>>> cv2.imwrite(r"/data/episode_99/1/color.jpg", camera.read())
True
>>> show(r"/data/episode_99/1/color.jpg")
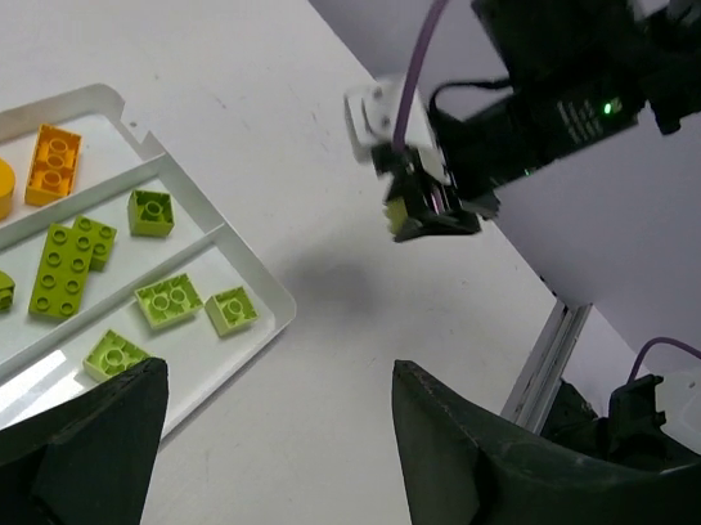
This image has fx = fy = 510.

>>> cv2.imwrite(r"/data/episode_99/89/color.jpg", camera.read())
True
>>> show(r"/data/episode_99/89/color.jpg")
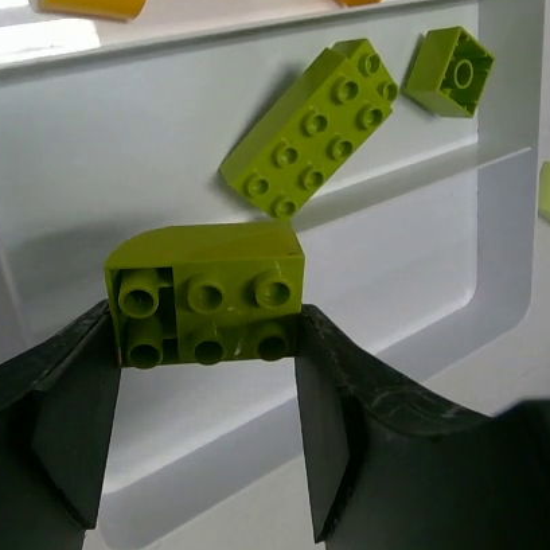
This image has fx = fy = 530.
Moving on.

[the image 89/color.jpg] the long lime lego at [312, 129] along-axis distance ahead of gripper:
8 centimetres
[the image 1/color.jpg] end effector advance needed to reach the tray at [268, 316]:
21 centimetres
